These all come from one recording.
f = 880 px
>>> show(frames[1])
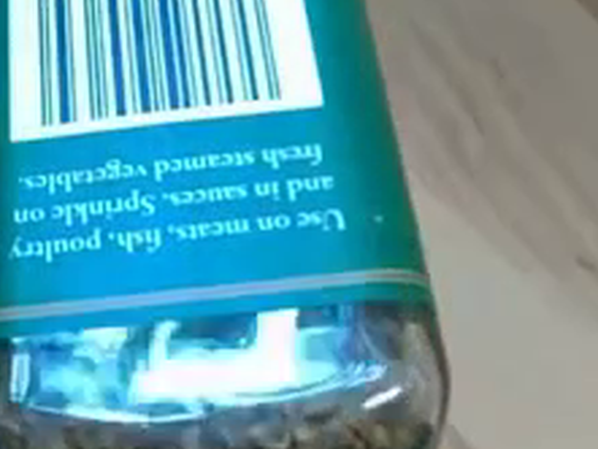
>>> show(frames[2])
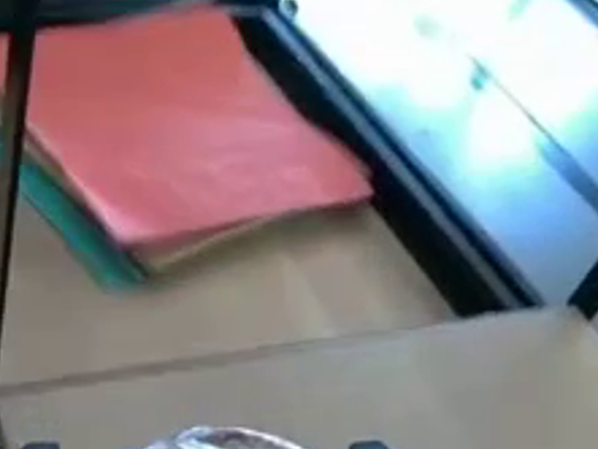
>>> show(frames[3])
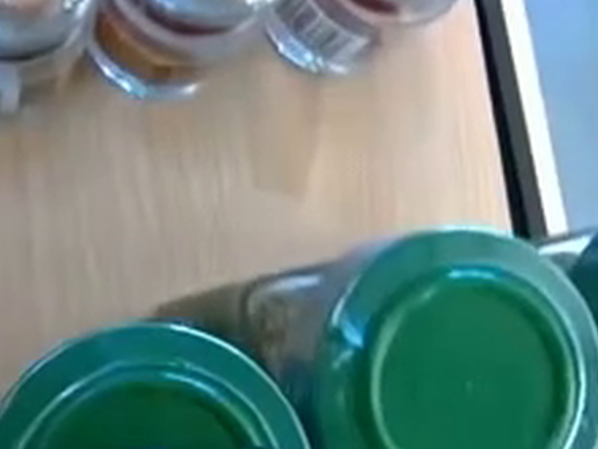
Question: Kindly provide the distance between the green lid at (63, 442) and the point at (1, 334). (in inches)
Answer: 4.4

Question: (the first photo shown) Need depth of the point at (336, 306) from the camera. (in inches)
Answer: 3.1

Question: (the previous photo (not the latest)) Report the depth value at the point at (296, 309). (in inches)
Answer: 13.2

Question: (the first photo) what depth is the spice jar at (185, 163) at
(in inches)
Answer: 3.2

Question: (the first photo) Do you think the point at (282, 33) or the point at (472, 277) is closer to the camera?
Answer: point at (282, 33)

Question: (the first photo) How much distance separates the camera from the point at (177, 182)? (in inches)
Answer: 3.2

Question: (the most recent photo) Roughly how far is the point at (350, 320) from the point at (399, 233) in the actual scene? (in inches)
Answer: 4.9

